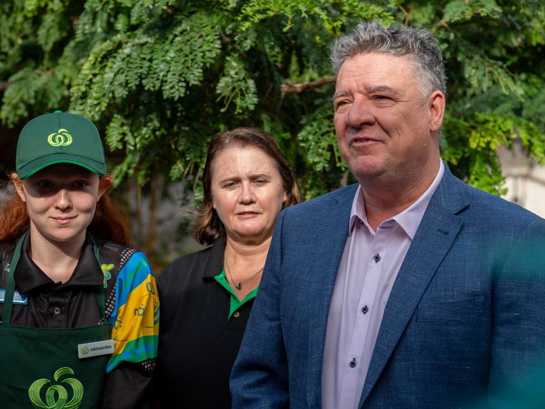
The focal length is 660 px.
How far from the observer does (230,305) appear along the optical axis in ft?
9.79

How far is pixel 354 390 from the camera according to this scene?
1979 mm

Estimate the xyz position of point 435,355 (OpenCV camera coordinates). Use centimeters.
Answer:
(46, 42, 185)

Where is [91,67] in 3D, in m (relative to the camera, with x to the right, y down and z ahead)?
(-1.05, -0.79, 3.83)

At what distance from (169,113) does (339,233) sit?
1900 millimetres

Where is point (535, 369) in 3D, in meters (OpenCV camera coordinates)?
(0.69, 0.43, 1.72)

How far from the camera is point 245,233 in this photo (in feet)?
10.1

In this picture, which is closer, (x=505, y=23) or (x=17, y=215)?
(x=17, y=215)

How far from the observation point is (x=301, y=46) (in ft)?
12.6

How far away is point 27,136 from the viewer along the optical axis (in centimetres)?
267

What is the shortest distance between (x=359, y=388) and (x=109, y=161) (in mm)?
3632

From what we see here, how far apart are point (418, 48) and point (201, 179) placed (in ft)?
7.16

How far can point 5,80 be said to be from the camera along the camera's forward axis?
5175mm

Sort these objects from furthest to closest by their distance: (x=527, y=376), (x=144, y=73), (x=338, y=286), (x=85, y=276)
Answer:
(x=144, y=73) > (x=85, y=276) > (x=338, y=286) > (x=527, y=376)

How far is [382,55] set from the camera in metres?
2.06

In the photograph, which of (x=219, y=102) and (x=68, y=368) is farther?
(x=219, y=102)

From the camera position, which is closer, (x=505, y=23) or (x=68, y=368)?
(x=68, y=368)

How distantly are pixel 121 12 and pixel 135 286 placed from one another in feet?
6.40

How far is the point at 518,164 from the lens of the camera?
650 cm

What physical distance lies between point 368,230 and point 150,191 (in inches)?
135

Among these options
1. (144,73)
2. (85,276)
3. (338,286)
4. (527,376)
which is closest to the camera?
(527,376)

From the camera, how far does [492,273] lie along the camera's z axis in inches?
73.1

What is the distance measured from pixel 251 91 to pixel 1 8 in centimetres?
231
